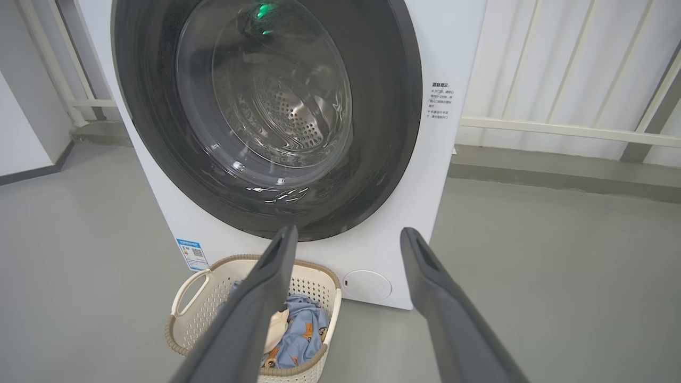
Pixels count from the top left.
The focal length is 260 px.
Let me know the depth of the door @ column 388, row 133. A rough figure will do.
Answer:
35 cm.
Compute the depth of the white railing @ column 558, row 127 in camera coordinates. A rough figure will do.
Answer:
104 cm.
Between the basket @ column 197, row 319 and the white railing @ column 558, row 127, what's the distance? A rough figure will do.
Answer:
138 cm.
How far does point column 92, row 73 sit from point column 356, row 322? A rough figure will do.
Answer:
179 cm.
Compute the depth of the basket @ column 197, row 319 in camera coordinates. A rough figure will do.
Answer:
49 cm.
